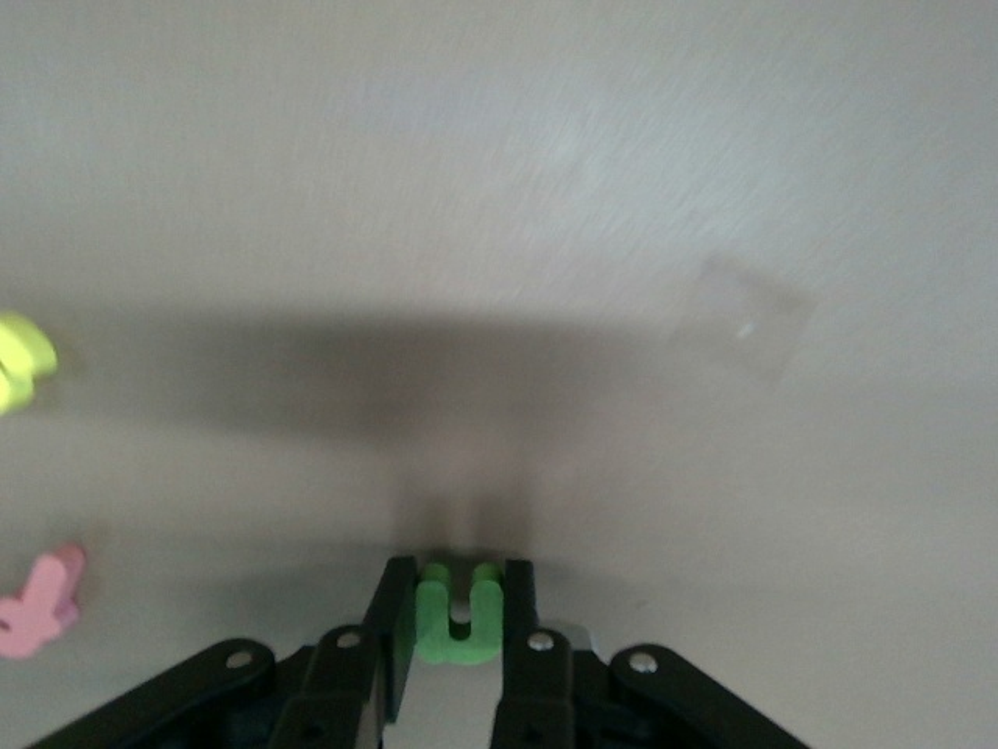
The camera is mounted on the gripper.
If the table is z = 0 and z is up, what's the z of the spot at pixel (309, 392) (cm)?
0.0 centimetres.

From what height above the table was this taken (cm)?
15.3 centimetres.

